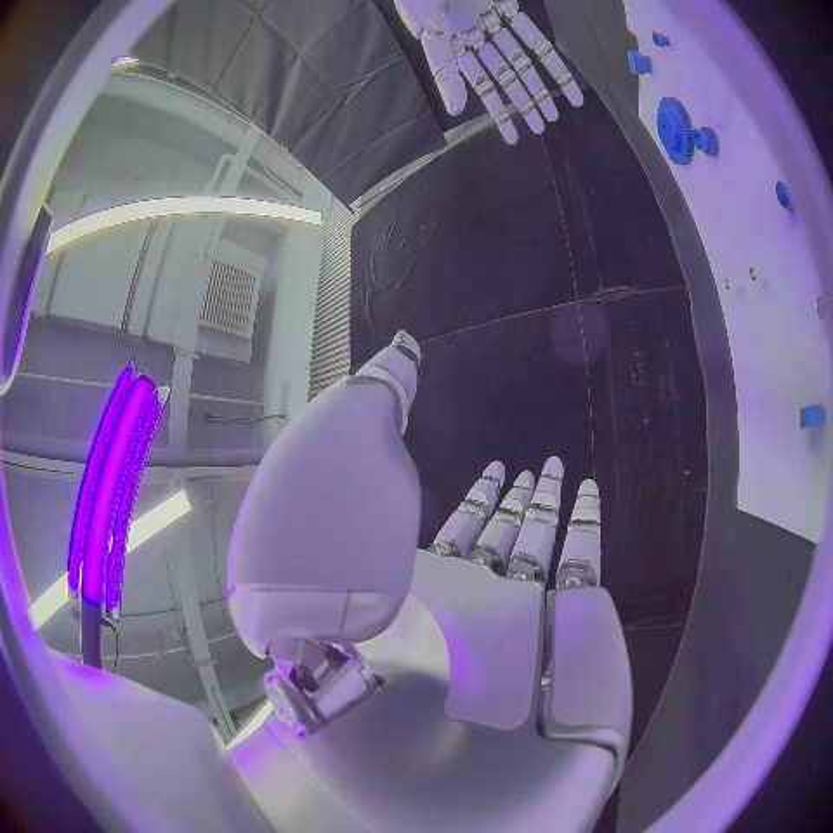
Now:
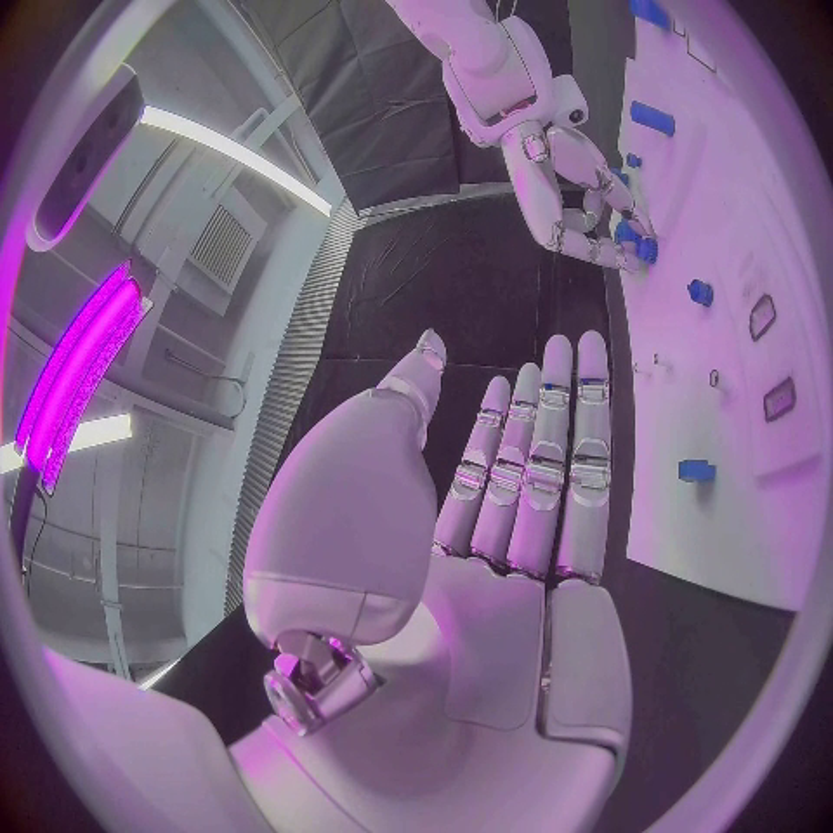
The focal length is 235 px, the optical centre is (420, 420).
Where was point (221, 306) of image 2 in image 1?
[244, 353]
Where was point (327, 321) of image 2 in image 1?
[348, 327]
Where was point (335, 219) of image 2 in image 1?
[329, 223]
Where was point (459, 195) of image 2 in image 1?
[446, 145]
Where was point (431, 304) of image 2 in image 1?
[450, 268]
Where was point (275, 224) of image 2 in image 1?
[273, 255]
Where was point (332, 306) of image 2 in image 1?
[349, 309]
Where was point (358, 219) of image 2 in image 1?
[351, 213]
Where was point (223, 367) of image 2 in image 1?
[261, 407]
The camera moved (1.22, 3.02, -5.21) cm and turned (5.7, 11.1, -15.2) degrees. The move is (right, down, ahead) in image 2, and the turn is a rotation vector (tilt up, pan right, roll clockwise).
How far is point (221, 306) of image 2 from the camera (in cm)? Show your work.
Match in image 1: (244, 353)
Lens distortion: too large to triangulate
Depth ≈ 145.1 cm
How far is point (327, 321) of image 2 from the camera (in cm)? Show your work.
Match in image 1: (348, 327)
Lens distortion: too large to triangulate
Depth ≈ 114.7 cm
